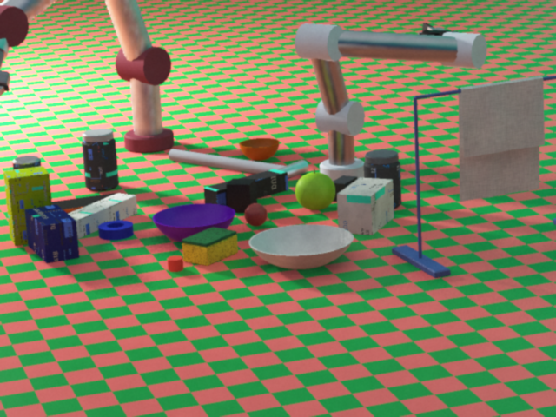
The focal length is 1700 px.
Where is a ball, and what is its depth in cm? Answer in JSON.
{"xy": [255, 215], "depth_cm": 313.3}
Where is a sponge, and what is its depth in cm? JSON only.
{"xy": [209, 246], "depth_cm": 293.7}
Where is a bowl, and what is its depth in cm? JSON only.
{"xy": [301, 245], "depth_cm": 299.0}
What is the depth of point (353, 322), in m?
2.62
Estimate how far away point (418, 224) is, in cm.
286.2
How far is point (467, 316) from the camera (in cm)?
262.4
